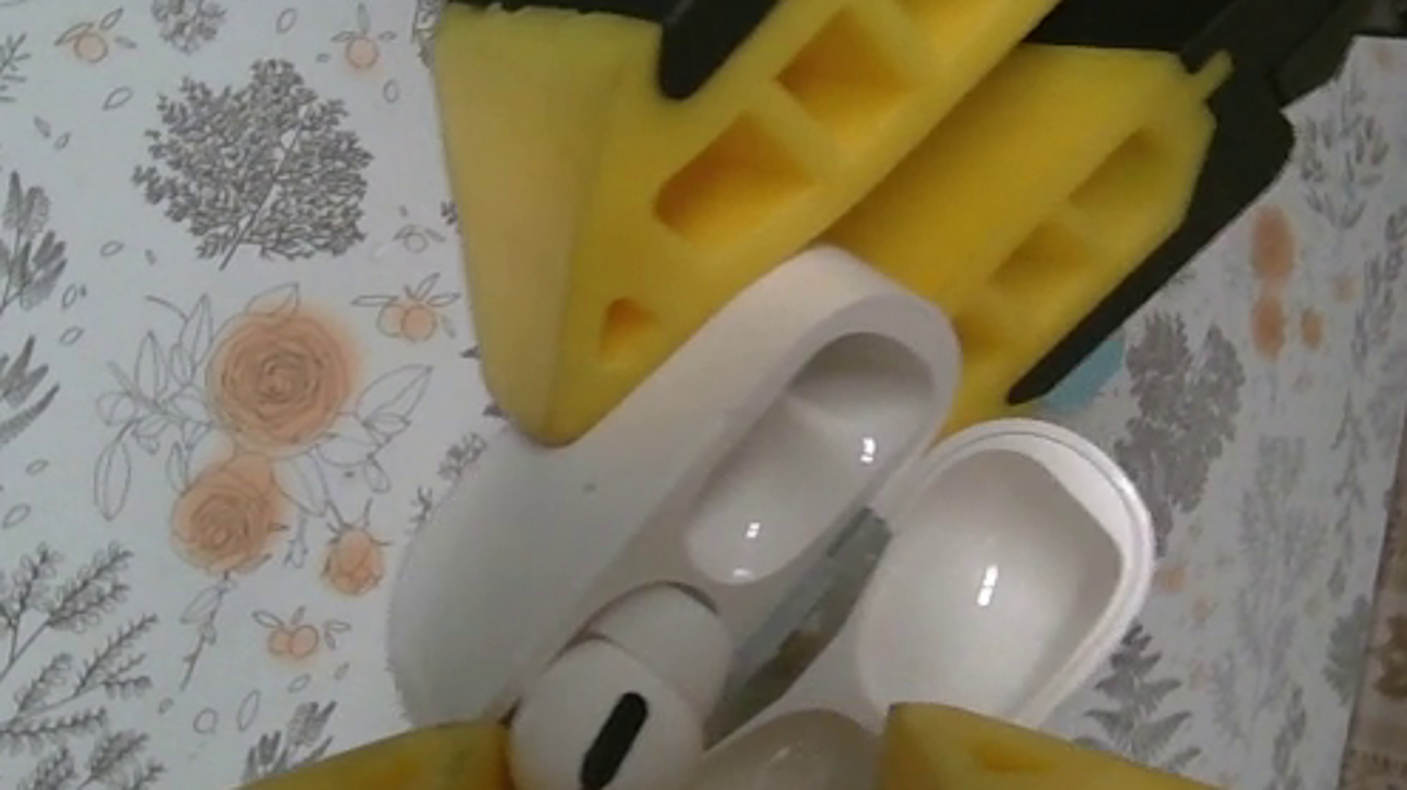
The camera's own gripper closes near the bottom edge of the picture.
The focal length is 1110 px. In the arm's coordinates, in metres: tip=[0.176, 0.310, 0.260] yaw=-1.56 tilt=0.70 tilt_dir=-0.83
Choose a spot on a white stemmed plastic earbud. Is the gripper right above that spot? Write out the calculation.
White stemmed plastic earbud: at (606, 731)
Going straight down, the gripper lands at: (690, 763)
Offset right in the image ≈ -0.010 m
Offset up in the image ≈ 0.005 m
Image right, in the arm's axes = (cos(yaw), sin(yaw)) = (cos(-1.56), sin(-1.56)) = (0.011, -1.000)
Image up, in the arm's axes = (-sin(yaw), cos(yaw)) = (1.000, 0.011)
Move = offset right * image right + offset up * image up = -0.010 * (0.011, -1.000) + 0.005 * (1.000, 0.011) = (0.005, 0.010) m
Target = tip + move = (0.176, 0.310) + (0.005, 0.010) = (0.181, 0.320) m
Length of the move = sqrt(0.005^2 + 0.010^2) = 0.011 m
Lined up (within 0.02 m)? 0.011 < 0.02, so yes
